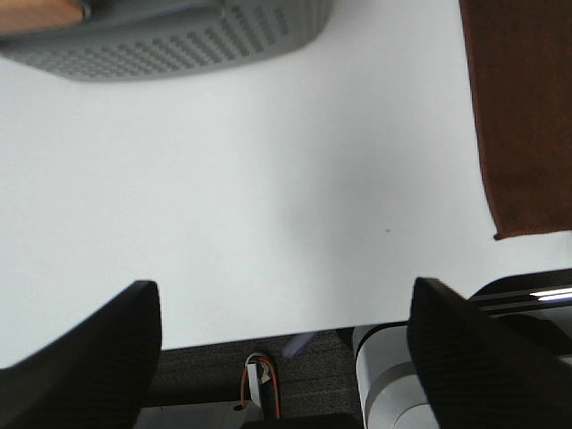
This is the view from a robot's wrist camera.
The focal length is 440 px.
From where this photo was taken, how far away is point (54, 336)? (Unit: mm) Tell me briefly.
Looks like 369 mm.
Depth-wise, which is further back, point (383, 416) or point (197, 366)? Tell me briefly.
Point (197, 366) lies farther out.
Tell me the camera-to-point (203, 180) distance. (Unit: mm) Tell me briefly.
Approximately 356 mm.
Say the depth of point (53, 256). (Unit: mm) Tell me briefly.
Close to 368 mm.
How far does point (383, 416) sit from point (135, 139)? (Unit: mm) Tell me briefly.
They're about 423 mm apart.
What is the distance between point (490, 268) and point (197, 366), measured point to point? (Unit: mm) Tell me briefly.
Approximately 877 mm.
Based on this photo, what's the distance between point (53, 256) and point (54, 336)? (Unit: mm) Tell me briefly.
Somewhere around 67 mm.
